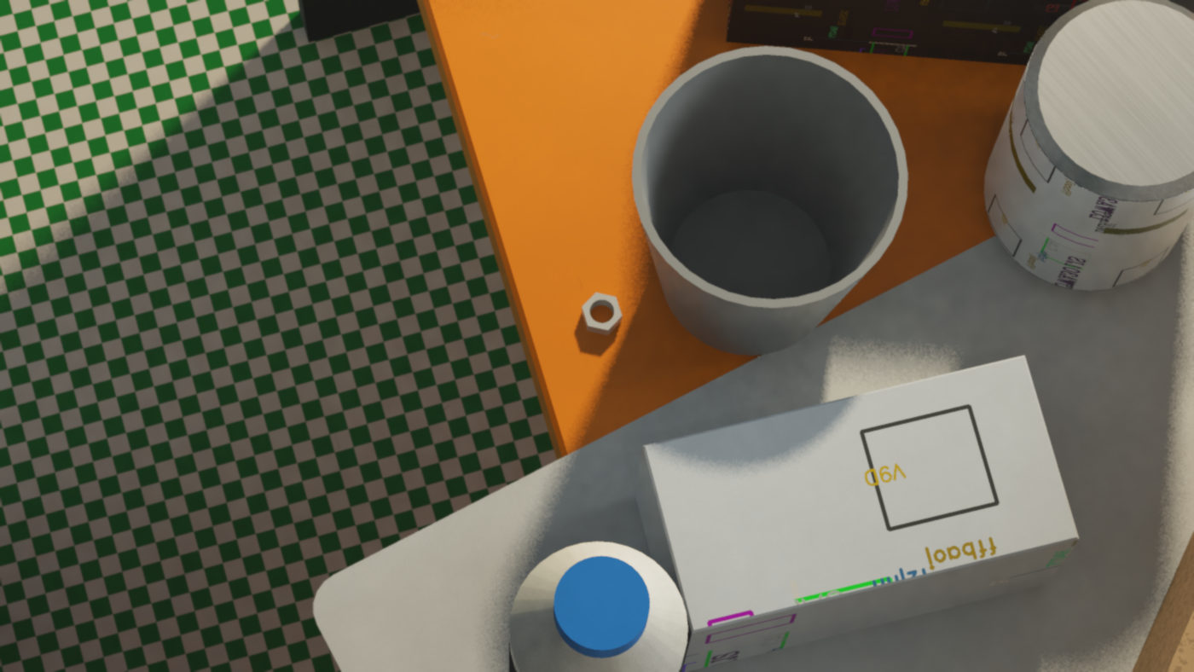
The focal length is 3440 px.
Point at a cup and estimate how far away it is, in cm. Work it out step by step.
Position in the image: (766, 194)
Edges: (663, 290), (860, 80)
Size in pixels = √((860 − 663)² + (290 − 80)²) = 288 px
Physical size ≈ 10.0 cm
Depth = focal length × physical size / size in pixels = 3440 × 10.0 / 288 = 119.4 cm
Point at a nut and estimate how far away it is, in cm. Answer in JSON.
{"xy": [601, 301], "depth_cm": 123.4}
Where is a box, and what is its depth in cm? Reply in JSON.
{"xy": [856, 512], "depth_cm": 114.5}
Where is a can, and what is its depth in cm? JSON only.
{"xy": [1098, 146], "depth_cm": 114.3}
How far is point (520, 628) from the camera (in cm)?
110.3
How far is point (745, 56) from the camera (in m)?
1.154
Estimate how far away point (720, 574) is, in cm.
113.8
